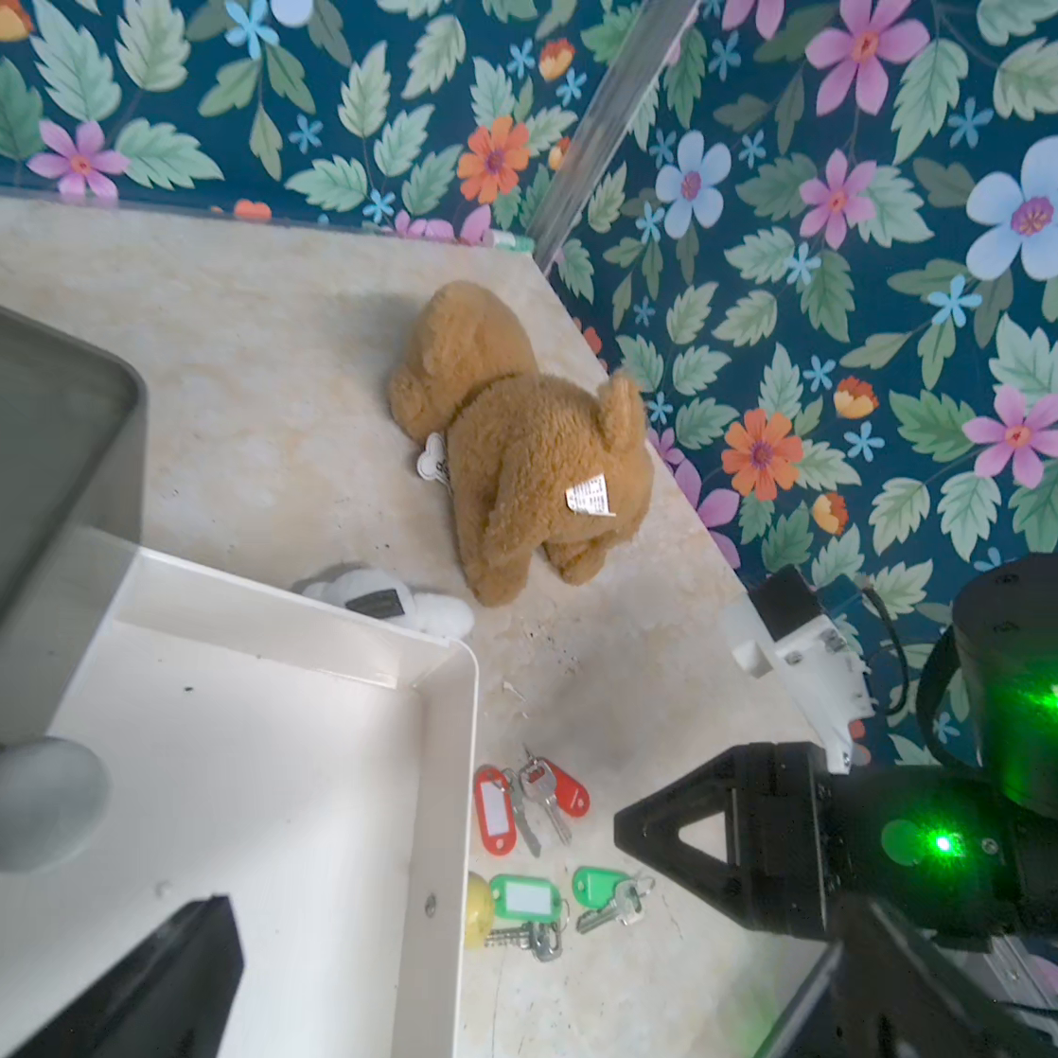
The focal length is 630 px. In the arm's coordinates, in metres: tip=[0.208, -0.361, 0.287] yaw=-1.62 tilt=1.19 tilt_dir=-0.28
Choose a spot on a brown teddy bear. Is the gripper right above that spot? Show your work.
Brown teddy bear: at (533, 435)
Where the gripper would land: (274, 1031)
Error right in the image: about 0.076 m
Error up in the image: about 0.295 m
Image right, in the arm's axes = (cos(yaw), sin(yaw)) = (cos(-1.62), sin(-1.62)) = (-0.049, -0.999)
Image up, in the arm's axes = (-sin(yaw), cos(yaw)) = (0.999, -0.049)
Move = error right * image right + error up * image up = 0.076 * (-0.049, -0.999) + 0.295 * (0.999, -0.049) = (0.291, -0.090) m
Target = tip + move = (0.208, -0.361) + (0.291, -0.090) = (0.499, -0.451) m
Distance to move = sqrt(0.291^2 + (-0.090)^2) = 0.305 m
Lined up (within 0.02 m)? 0.305 >= 0.02, so no
